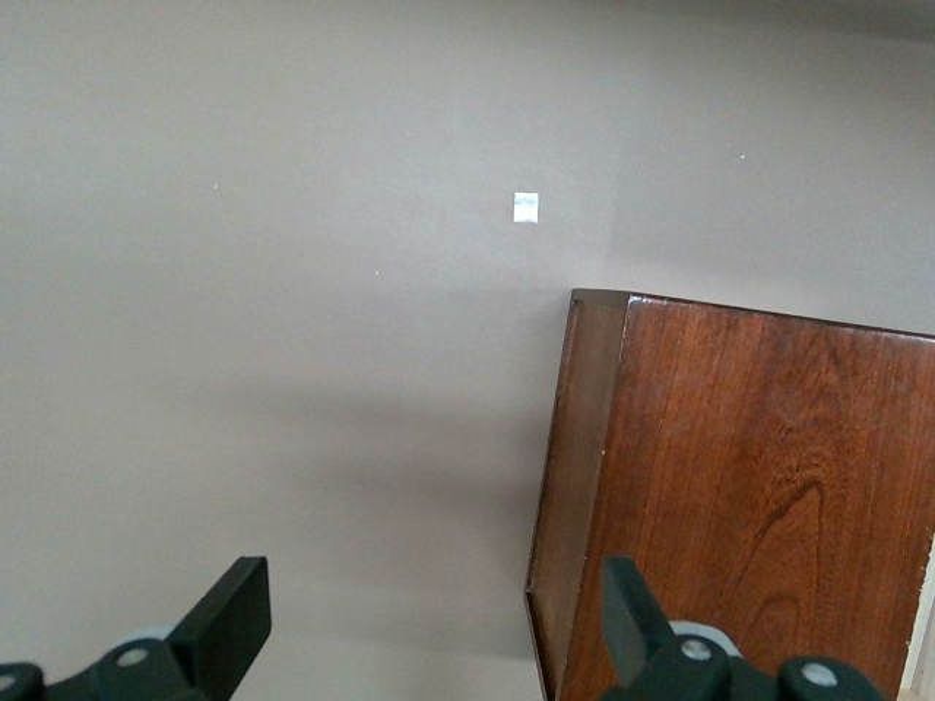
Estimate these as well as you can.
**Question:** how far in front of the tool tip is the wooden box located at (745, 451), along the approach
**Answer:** Roughly 9.2 inches ahead of the tips.

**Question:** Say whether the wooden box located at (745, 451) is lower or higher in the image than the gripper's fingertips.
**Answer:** In the image, the wooden box located at (745, 451) appears higher than the gripper's fingertips.

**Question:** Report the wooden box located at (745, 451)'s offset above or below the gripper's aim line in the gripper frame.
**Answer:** Shift 1.0 inches down.

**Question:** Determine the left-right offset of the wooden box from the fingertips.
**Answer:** Estimate: 8.0 inches right.

